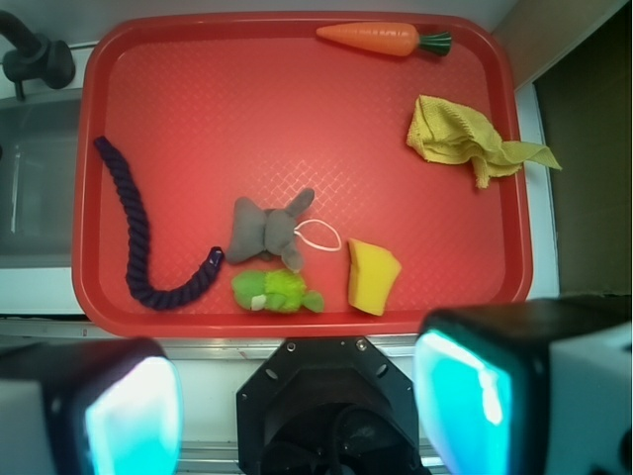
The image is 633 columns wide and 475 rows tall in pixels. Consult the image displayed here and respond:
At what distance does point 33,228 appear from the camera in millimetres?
294

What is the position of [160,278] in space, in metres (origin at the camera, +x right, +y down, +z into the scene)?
(-0.125, 0.032, 0.289)

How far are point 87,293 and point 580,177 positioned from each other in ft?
1.493

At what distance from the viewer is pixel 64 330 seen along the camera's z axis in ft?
0.939

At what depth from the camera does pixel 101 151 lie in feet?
0.947

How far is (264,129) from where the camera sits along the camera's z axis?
0.997ft

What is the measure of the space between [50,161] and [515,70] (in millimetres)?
456

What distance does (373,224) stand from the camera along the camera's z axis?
29.9cm

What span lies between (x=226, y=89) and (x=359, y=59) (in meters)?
0.132

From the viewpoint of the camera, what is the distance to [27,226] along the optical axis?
294 millimetres

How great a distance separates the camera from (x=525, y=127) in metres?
0.318

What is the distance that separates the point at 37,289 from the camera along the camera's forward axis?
289 millimetres

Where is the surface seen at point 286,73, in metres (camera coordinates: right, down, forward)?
(-0.014, -0.162, 0.309)

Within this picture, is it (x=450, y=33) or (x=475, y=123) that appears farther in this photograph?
(x=450, y=33)

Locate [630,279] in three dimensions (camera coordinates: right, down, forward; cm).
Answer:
(26.6, 3.0, 23.4)

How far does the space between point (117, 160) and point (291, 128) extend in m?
0.162

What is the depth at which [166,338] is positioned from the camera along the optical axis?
286 mm

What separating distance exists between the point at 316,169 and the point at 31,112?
294 mm

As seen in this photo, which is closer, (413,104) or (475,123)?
(475,123)

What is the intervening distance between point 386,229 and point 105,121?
0.284 metres
